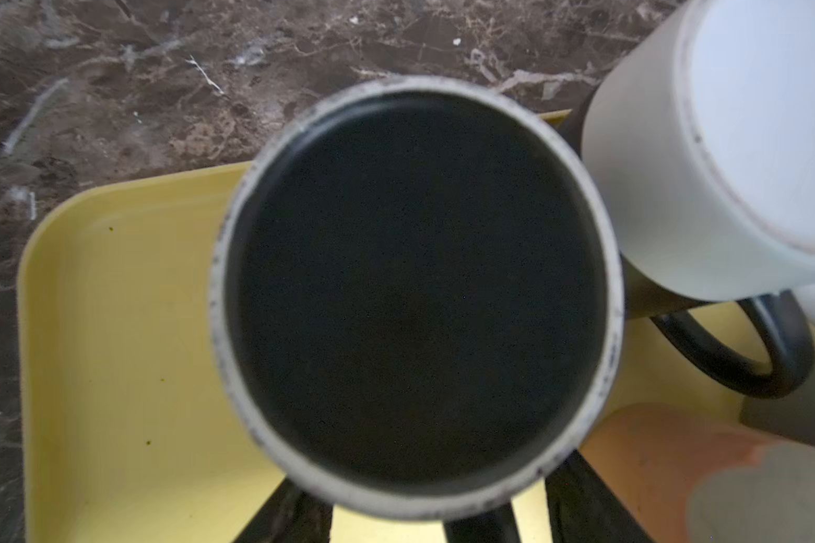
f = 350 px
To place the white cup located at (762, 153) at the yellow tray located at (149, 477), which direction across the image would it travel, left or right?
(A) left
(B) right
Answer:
A
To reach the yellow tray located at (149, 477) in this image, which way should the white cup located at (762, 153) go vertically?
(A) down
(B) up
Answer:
A
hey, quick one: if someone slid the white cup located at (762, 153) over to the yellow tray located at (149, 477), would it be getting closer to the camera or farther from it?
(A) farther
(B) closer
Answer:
A
